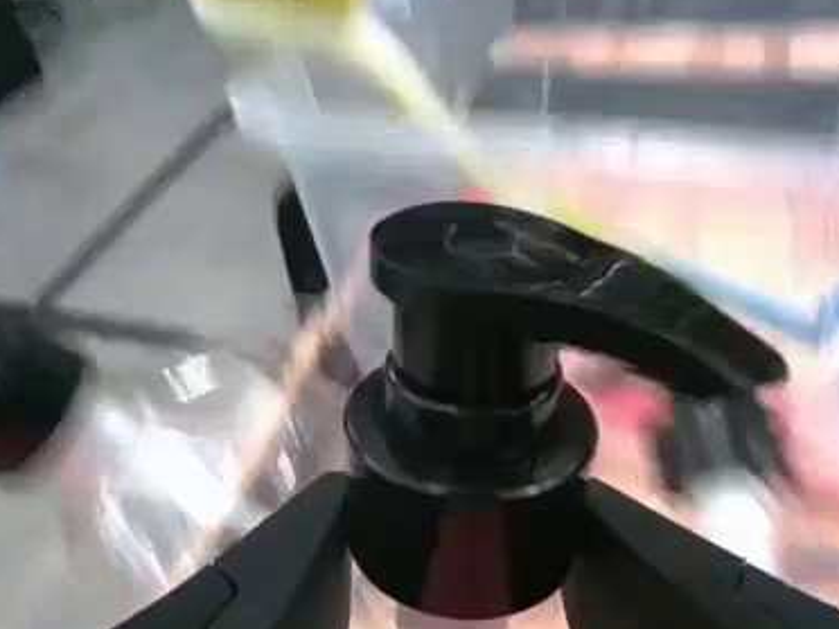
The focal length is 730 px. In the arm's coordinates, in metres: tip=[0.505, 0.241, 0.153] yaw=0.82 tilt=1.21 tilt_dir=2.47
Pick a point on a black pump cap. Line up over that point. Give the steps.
Black pump cap: at (553, 298)
Where the gripper would land: (458, 510)
Offset right in the image ~ 0.015 m
Offset up in the image ~ -0.009 m, after correcting for the viewing angle (in raw pixels, the point is above the landing spot)
Image right, in the arm's axes = (cos(yaw), sin(yaw)) = (cos(0.82), sin(0.82)) = (0.682, 0.731)
Image up, in the arm's axes = (-sin(yaw), cos(yaw)) = (-0.731, 0.682)
Move = offset right * image right + offset up * image up = 0.015 * (0.682, 0.731) + (-0.009) * (-0.731, 0.682) = (0.017, 0.005) m
Goal = tip + move = (0.505, 0.241) + (0.017, 0.005) = (0.522, 0.246) m
Distance to move = sqrt(0.017**2 + 0.005**2) = 0.018 m
Lined up to begin with (within 0.02 m)? 0.018 < 0.02, so yes
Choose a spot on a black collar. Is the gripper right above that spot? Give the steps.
Black collar: at (458, 533)
Where the gripper would land: (458, 510)
Offset right in the image ~ 0.002 m
Offset up in the image ~ -0.018 m
Image right, in the arm's axes = (cos(yaw), sin(yaw)) = (cos(0.82), sin(0.82)) = (0.682, 0.731)
Image up, in the arm's axes = (-sin(yaw), cos(yaw)) = (-0.731, 0.682)
Move = offset right * image right + offset up * image up = 0.002 * (0.682, 0.731) + (-0.018) * (-0.731, 0.682) = (0.015, -0.011) m
Goal = tip + move = (0.505, 0.241) + (0.015, -0.011) = (0.520, 0.230) m
Distance to move = sqrt(0.015**2 + (-0.011)**2) = 0.019 m
Lined up (within 0.02 m)? 0.019 < 0.02, so yes
